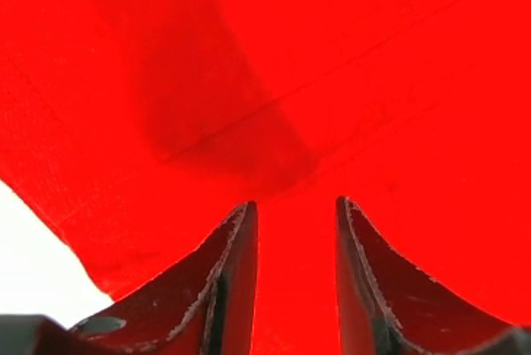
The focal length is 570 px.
Is the red cloth located at (409, 9) sitting left or right of the fingertips? Tell me briefly. Answer: Pretty sure it's right.
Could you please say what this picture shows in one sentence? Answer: The picture shows two dark gripper fingers over a bright red, cloth-like sheet with faint creases, with a white surface visible at the lower left.
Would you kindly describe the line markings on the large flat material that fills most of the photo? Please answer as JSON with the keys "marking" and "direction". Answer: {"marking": "faint crease lines", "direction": "diagonal"}
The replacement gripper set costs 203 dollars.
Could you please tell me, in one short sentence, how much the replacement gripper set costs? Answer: The replacement gripper set costs 203 dollars.
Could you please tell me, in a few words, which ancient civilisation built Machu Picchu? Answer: The Inca civilisation
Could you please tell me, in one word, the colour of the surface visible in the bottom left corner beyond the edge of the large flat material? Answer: White
